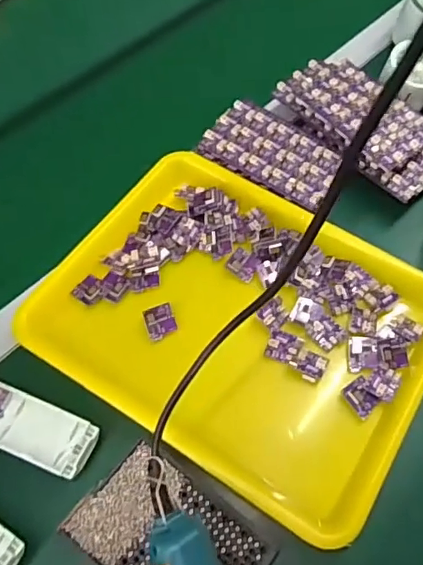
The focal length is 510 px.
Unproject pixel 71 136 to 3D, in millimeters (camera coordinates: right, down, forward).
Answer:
(-153, -166, 595)

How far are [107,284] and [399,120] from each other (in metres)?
0.336

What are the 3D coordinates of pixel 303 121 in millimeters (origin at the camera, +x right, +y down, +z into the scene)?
(104, -178, 549)

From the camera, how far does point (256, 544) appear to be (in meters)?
0.384

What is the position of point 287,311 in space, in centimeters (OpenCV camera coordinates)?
(7.4, 2.6, 47.1)

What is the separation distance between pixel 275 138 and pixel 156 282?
198mm

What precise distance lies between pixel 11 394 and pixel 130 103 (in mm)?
372

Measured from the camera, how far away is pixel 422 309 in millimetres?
451

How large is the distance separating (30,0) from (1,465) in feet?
2.308

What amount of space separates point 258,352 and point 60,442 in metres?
0.175

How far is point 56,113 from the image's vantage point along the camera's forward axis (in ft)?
1.928

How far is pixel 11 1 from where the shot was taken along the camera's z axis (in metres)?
0.792

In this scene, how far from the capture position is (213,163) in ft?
1.750

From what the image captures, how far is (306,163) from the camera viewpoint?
51.7cm

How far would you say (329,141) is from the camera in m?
0.531

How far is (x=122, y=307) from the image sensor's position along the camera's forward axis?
494 mm

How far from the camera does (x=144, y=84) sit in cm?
64.1

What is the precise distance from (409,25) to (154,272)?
0.450m
